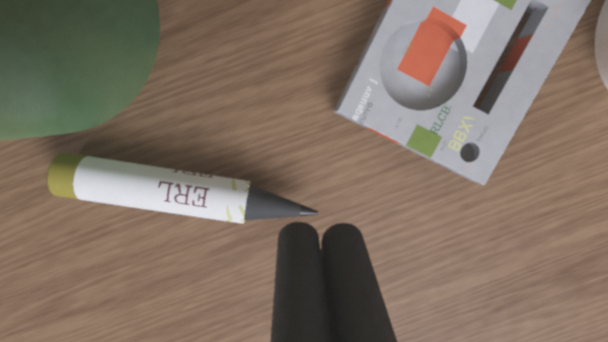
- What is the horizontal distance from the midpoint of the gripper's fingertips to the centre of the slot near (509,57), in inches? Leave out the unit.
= 4.2
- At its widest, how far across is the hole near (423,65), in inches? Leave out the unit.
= 1.4
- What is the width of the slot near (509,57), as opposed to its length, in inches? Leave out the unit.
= 0.3
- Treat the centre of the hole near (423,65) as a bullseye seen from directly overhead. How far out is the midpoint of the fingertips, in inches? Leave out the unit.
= 3.1
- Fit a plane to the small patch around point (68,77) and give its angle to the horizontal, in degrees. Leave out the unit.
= 89
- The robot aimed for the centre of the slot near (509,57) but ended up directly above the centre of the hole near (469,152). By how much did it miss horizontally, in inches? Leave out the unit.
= 1.6
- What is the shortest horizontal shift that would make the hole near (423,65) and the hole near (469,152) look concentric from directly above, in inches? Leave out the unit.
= 1.7
